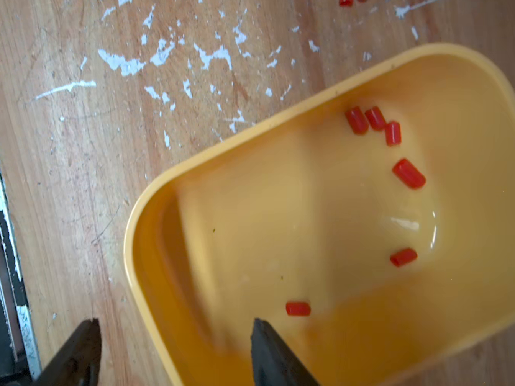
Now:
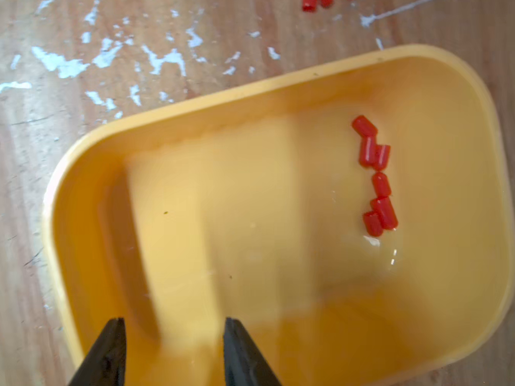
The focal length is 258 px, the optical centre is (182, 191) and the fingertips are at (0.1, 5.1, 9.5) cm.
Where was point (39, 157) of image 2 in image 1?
[103, 146]
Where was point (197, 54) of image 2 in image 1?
[243, 50]
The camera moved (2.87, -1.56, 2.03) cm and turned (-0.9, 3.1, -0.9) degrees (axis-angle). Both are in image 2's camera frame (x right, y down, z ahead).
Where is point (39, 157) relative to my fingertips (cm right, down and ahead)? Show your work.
Match in image 1: (103, 146)
Lens distortion: small
Without the rotation = (103, 146) rotated by (0.9, -3.1, 0.9) degrees = (88, 140)
Shift in x = 88 - 39 = 49 px
Pixels from centre = 88 - 182 = -94 px
Depth = (focal length · move right - pixels from centre · move ahead) / shift = (258 · 2.87 - (-94) · 2.03) / 49 = (740.46 - (-190.82)) / 49 = 931.28 / 49 = 19.0 cm
Right of the camera ≈ -10.5 cm
Down from the camera ≈ -2.3 cm
Offset = (right, down, depth) - fingertips = (-10.5, -2.3, 19.0) - (0.1, 5.1, 9.5) = (-10.6, -7.4, 9.5) cm
Between the fingers? no
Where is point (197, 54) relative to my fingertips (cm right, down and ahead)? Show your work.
Match in image 1: (243, 50)
Lens distortion: small
Without the rotation = (243, 50) rotated by (0.9, -3.1, 0.9) degrees = (231, 47)
Shift in x = 231 - 197 = 34 px
Pixels from centre = 231 - 182 = 49 px
Depth = (focal length · move right - pixels from centre · move ahead) / shift = (258 · 2.87 - 49 · 2.03) / 34 = (740.46 - 99.47) / 34 = 640.99 / 34 = 18.9 cm
Right of the camera ≈ 1.1 cm
Down from the camera ≈ -9.3 cm
Offset = (right, down, depth) - fingertips = (1.1, -9.3, 18.9) - (0.1, 5.1, 9.5) = (1.0, -14.4, 9.4) cm
Between the fingers? no
